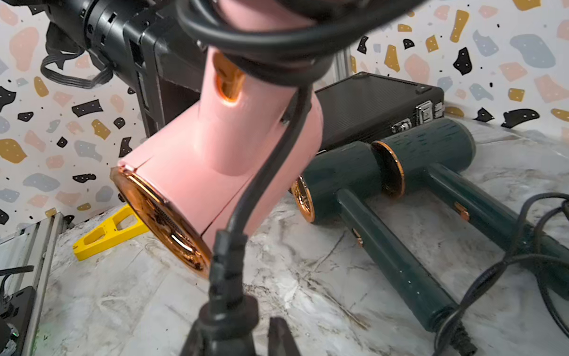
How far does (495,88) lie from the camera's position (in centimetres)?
55.8

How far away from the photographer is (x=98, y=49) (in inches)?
7.34

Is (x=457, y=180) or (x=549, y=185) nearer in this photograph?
(x=457, y=180)

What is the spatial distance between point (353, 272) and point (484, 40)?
1.371ft

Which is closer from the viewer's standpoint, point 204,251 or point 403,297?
point 204,251

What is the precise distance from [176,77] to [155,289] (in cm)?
32.3

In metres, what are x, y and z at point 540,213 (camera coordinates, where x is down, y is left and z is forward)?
(0.034, -0.271, 0.390)

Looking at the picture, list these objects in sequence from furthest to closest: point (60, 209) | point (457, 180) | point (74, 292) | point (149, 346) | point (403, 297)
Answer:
point (60, 209) > point (74, 292) > point (457, 180) > point (149, 346) > point (403, 297)

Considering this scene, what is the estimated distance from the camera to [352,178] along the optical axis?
413mm

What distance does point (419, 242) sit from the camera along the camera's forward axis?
1.260 ft

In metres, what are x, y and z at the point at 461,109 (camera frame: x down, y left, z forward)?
(-0.118, -0.314, 0.622)

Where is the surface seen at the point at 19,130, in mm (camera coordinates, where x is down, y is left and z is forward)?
(-82, 495, 524)

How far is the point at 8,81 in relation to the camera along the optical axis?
0.49m

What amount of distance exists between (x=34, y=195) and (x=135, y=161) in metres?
0.61

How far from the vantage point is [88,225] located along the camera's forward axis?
54.5 cm

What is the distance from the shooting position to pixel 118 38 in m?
0.17

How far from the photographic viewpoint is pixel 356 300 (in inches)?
13.32

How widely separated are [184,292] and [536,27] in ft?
1.88

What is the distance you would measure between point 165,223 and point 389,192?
355 mm

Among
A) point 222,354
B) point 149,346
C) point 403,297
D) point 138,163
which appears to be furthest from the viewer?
point 149,346

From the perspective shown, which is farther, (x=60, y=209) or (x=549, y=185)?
(x=60, y=209)

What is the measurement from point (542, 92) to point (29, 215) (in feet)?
2.97

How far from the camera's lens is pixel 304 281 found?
14.45 inches
